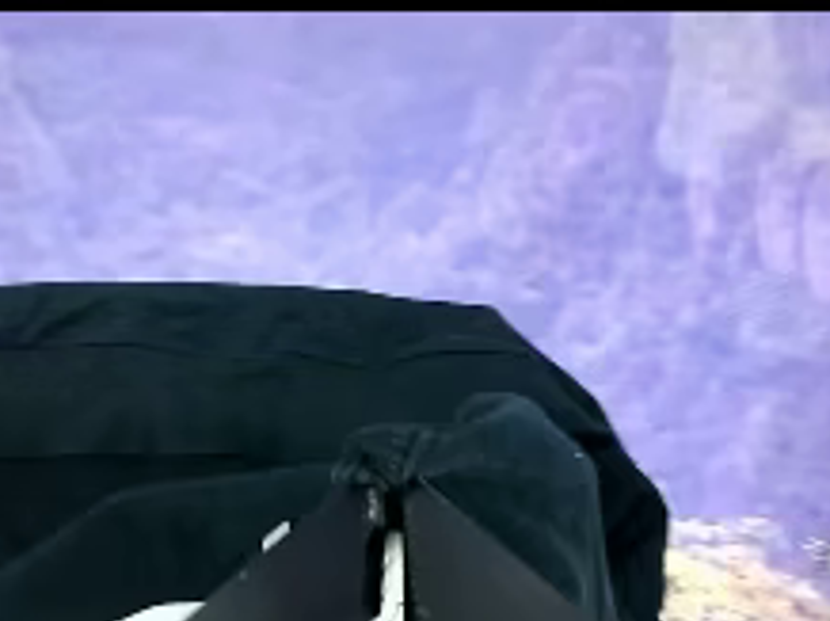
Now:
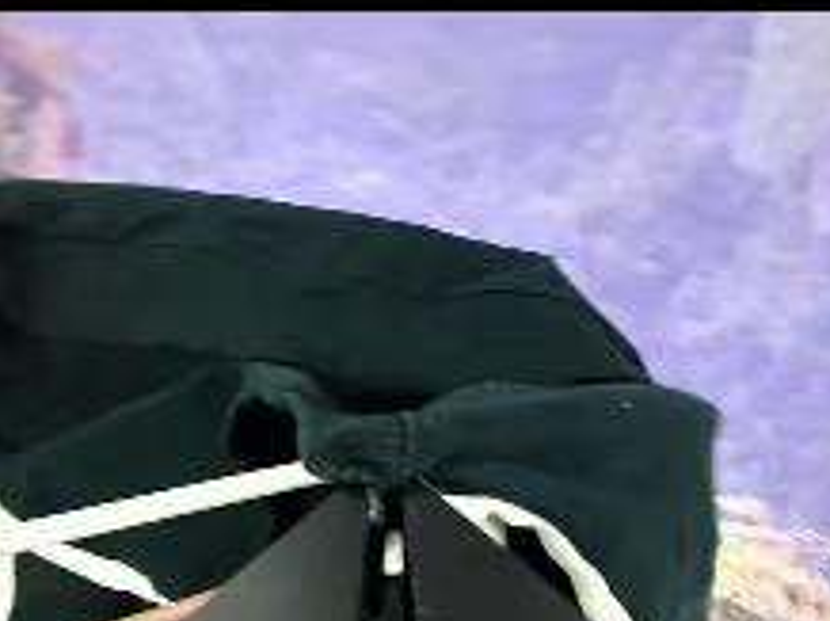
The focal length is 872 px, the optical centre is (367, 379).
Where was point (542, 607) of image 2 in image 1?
on the gripper
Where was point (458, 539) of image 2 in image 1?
on the gripper
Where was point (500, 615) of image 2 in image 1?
on the gripper
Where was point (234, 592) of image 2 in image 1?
on the gripper
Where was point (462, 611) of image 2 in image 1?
on the gripper
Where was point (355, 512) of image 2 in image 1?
on the gripper
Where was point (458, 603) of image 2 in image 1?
on the gripper
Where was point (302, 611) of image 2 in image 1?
on the gripper
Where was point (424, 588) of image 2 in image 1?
on the gripper
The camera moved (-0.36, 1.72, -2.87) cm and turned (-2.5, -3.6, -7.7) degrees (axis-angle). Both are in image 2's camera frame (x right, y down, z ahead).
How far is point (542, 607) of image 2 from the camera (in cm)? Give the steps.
Match in image 1: it moves with the camera, so can't triangulate
Depth ≈ 13.2 cm
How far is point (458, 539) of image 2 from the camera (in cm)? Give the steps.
Match in image 1: it moves with the camera, so can't triangulate
Depth ≈ 15.7 cm
